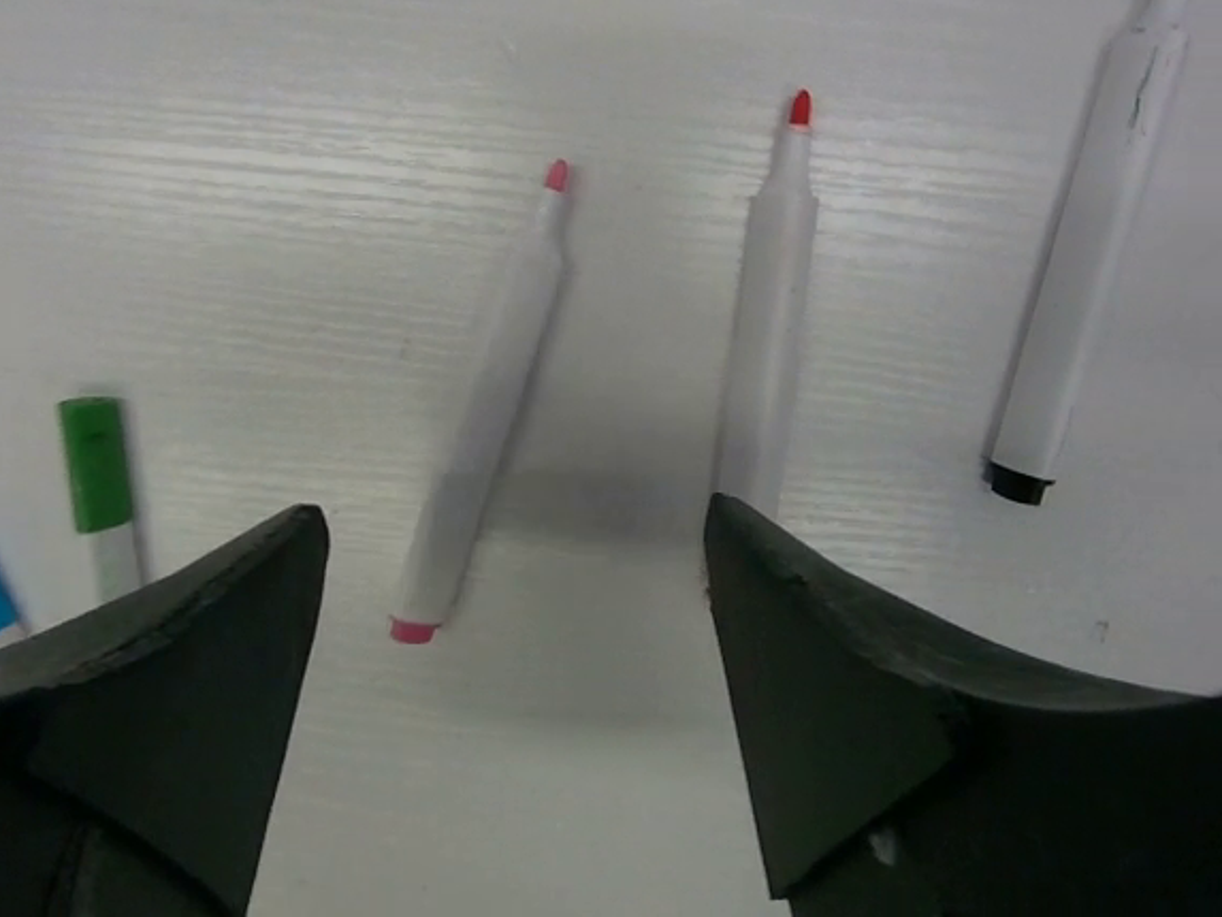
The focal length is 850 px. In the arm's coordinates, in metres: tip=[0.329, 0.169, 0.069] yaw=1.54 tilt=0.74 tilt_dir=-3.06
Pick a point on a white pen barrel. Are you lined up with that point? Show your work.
White pen barrel: at (1124, 126)
Where the gripper would land if lowered vertically: (539, 472)
Error right in the image ≈ 0.117 m
Error up in the image ≈ 0.072 m
Image right, in the arm's axes = (cos(yaw), sin(yaw)) = (cos(1.54), sin(1.54)) = (0.031, 1.000)
Image up, in the arm's axes = (-sin(yaw), cos(yaw)) = (-1.000, 0.031)
Move = error right × image right + error up × image up = 0.117 × (0.031, 1.000) + 0.072 × (-1.000, 0.031) = (-0.068, 0.119) m
Goal = tip + move = (0.329, 0.169) + (-0.068, 0.119) = (0.261, 0.288) m
Length of the move = √((-0.068)² + 0.119²) = 0.137 m
Lined up (within 0.02 m)? 0.137 ≥ 0.02, so no
